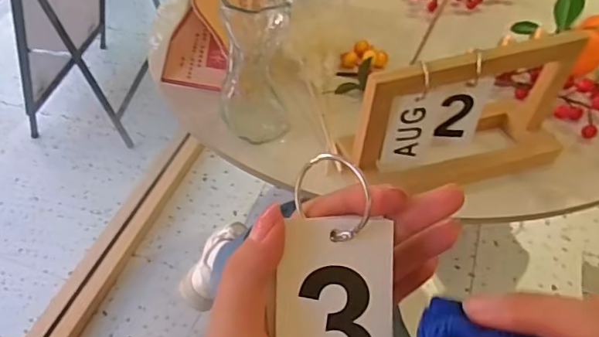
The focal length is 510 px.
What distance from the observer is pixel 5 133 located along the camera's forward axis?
164.9 cm

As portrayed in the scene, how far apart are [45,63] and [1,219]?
1.770 ft

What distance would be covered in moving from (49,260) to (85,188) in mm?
279

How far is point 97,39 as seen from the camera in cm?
203.9

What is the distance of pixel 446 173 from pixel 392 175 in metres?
0.053

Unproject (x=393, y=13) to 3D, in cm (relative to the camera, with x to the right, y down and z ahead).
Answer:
(12.6, -21.4, 77.3)

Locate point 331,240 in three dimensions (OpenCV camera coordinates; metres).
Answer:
(0.011, 0.028, 0.197)

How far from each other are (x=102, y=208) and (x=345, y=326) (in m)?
1.362

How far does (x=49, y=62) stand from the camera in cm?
159.4

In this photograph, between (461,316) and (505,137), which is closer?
(461,316)

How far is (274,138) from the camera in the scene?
56.1 cm

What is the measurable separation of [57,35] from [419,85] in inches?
51.47

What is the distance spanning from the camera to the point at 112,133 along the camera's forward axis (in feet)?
5.556

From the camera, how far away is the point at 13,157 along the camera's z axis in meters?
1.568

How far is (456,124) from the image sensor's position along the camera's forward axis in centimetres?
52.4

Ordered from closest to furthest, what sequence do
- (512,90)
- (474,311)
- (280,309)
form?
(474,311) < (280,309) < (512,90)

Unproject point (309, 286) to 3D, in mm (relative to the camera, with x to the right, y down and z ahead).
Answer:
(3, 46, 195)

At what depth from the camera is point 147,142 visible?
1656 millimetres

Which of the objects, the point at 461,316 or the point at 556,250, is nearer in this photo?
the point at 461,316

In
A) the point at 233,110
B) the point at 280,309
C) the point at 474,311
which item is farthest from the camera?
the point at 233,110

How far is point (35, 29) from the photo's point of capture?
139.8cm

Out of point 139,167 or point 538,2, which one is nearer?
point 538,2

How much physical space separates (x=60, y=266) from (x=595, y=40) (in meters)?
1.202
